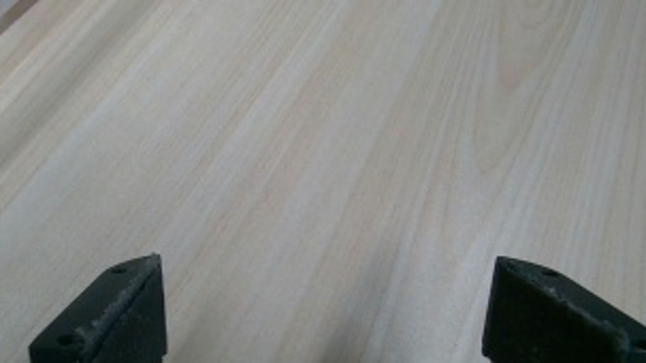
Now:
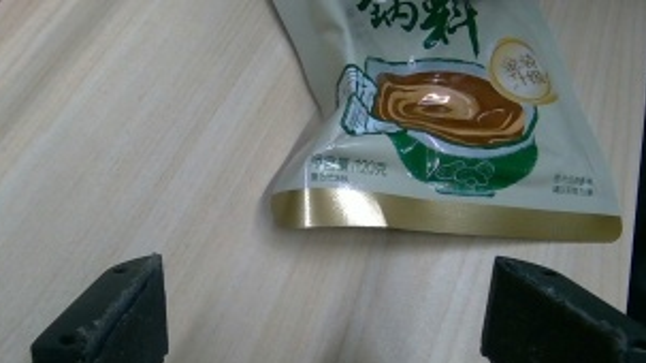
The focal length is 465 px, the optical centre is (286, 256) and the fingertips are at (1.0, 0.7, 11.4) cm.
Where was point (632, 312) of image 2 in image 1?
out of view
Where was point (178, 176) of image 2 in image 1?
[216, 162]
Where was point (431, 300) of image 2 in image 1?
[457, 292]
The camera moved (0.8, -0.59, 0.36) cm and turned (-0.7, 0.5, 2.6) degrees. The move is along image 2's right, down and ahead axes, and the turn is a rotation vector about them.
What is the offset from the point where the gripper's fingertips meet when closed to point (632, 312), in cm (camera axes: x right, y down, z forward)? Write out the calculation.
In image 1: out of view, so can't triangulate
Estimated depth ~ 20.6 cm
Right of the camera ~ 15.5 cm
Down from the camera ~ 2.5 cm
From the fingertips = (right, down, depth) - fingertips = (15.5, 2.5, 20.6) - (1.0, 0.7, 11.4) = (14.5, 1.8, 9.2) cm
Between the fingers? no
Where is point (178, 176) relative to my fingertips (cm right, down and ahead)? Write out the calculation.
In image 1: (216, 162)
Lens distortion: small
With the camera's turn undone = (216, 162) rotated by (0.7, -0.5, -2.6) degrees = (207, 159)
Shift in x = 207 - 178 = 29 px
Pixels from centre = 207 - 286 = -79 px
Depth = (focal length * move right - pixels from centre * move ahead) / shift = (465 * 0.8 - (-79) * 0.36) / 29 = (372 - (-28.44)) / 29 = 400.44 / 29 = 13.8 cm
Right of the camera = (x - centre x) * depth / focal length = (178 - 286) * 13.8 / 465 = -3.2 cm
Down from the camera = (y - centre y) * depth / focal length = (176 - 256) * 13.8 / 465 = -2.4 cm
From the fingertips = (right, down, depth) - fingertips = (-3.2, -2.4, 13.8) - (1.0, 0.7, 11.4) = (-4.2, -3.1, 2.4) cm
Between the fingers? no
